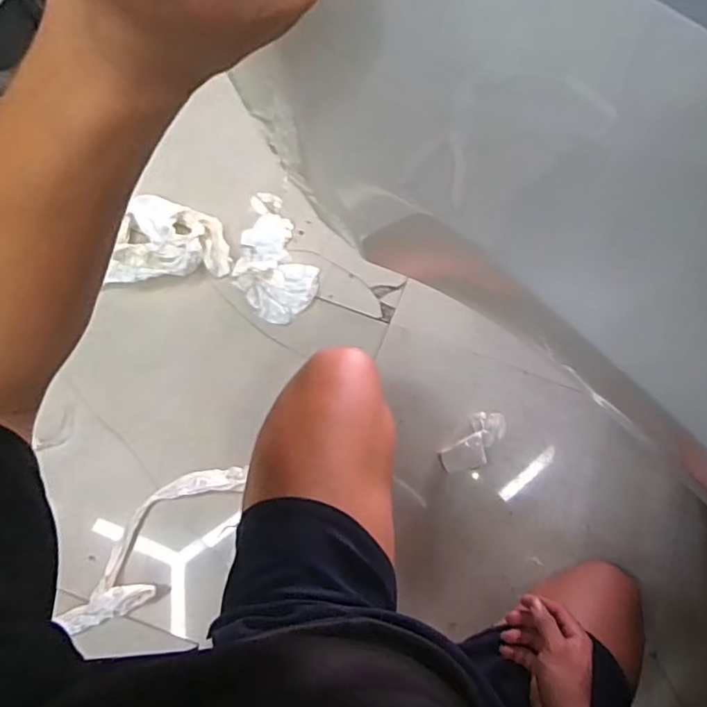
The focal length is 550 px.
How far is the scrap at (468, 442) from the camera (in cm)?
95.6
